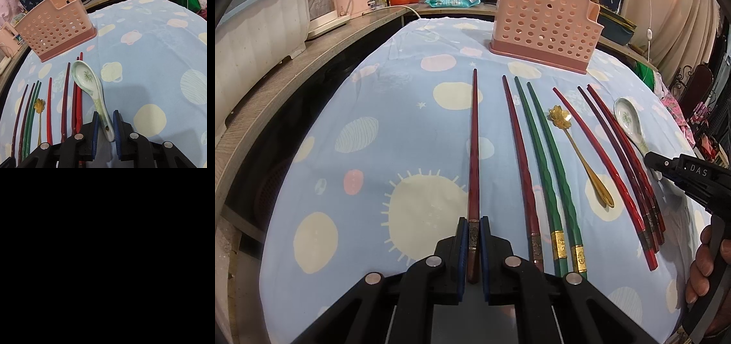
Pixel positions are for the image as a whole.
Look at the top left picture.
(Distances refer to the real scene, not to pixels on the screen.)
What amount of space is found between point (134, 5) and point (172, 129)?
1.297ft

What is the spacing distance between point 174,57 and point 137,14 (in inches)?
7.61

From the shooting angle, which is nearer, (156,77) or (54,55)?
(156,77)

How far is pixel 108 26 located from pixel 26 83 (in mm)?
278

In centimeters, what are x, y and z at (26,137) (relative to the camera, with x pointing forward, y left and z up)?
(15.7, 14.5, -9.9)

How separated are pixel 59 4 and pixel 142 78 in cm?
28.0

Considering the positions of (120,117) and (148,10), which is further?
(148,10)

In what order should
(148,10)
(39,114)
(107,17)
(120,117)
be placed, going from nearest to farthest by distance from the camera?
1. (120,117)
2. (39,114)
3. (148,10)
4. (107,17)

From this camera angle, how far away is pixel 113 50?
0.188 metres

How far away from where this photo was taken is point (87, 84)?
15.4 cm

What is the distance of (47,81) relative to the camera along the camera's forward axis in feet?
0.729

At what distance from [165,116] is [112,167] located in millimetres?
75

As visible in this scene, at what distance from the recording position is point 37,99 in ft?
0.609

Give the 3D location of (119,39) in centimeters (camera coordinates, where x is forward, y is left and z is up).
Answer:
(20.2, -3.1, 8.5)

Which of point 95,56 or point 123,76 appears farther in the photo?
point 95,56

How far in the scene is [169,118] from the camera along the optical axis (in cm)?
9.4

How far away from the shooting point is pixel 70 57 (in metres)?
0.238

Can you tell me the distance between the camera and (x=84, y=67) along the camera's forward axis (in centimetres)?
15.8

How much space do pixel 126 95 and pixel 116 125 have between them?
4.6 centimetres

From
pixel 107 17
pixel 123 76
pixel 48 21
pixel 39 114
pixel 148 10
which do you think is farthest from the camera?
pixel 107 17

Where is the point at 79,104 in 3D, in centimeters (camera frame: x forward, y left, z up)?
(14.9, 3.2, -2.7)

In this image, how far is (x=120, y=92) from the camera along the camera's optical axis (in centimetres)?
13.6

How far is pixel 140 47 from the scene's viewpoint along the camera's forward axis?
0.166 metres
